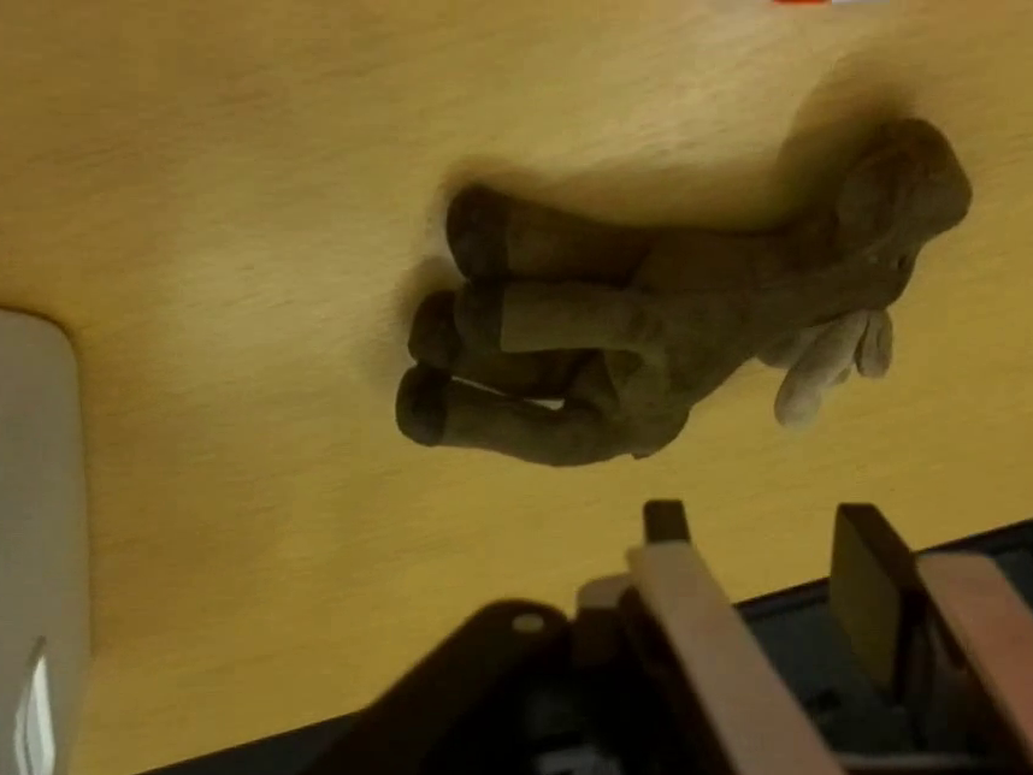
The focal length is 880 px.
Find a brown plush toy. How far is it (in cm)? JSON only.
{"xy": [673, 307], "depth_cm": 33.5}
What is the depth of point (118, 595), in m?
0.474
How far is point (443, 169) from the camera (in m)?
0.320
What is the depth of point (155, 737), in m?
0.598
